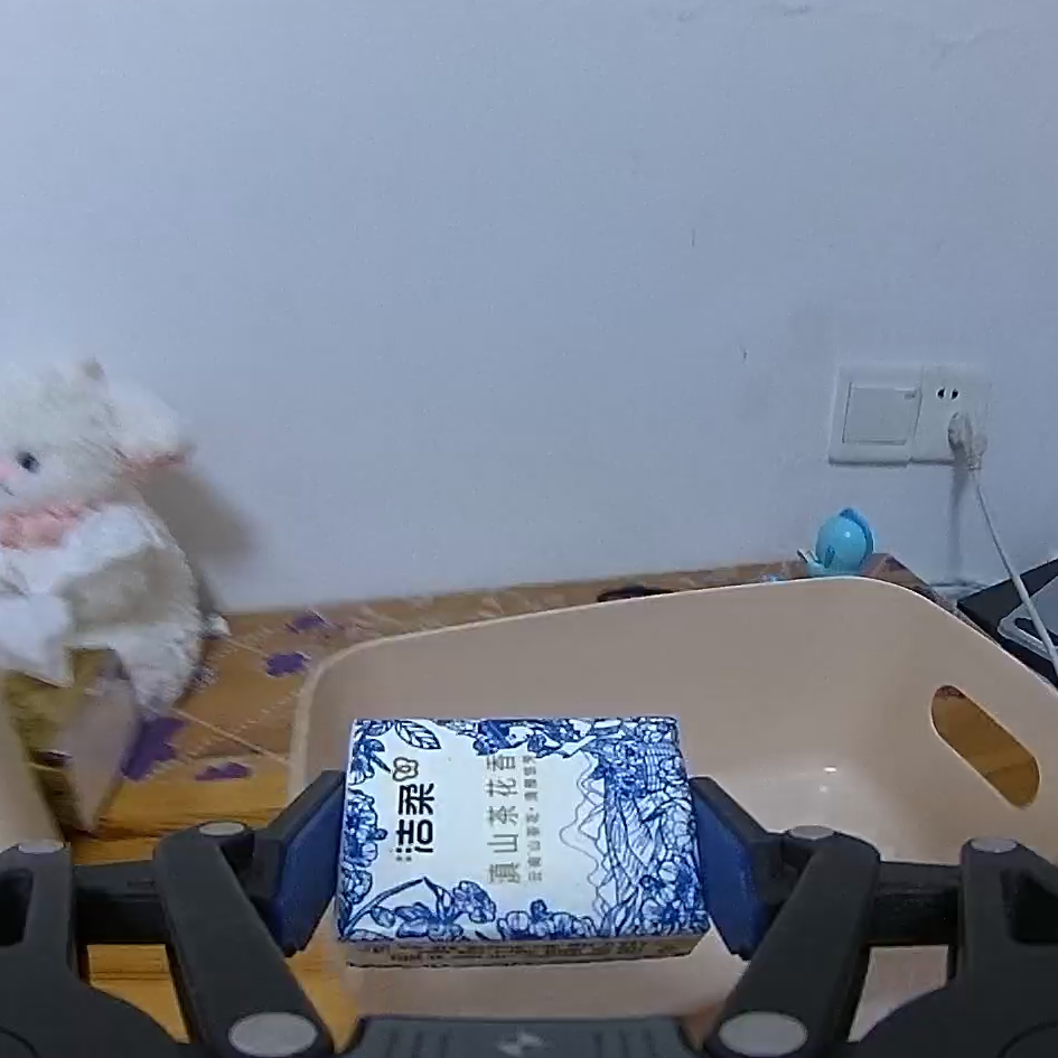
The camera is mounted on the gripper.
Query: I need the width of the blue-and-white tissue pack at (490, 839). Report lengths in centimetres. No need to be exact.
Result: 6
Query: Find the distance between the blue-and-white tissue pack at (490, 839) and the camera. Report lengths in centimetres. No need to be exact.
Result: 13
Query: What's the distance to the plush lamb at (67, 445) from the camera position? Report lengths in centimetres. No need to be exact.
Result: 42
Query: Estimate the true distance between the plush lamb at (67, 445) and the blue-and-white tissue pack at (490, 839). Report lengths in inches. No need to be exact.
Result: 16
